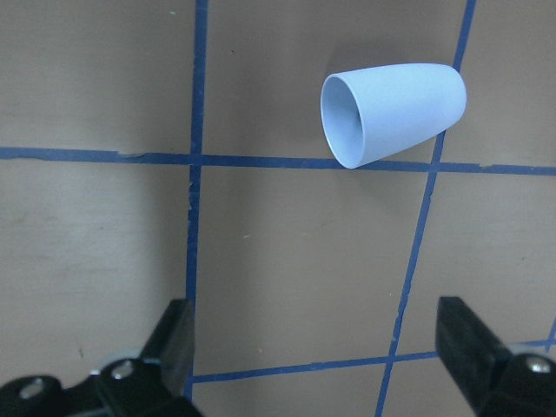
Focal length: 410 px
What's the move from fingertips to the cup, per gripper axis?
6 centimetres right, 8 centimetres up, 17 centimetres forward.
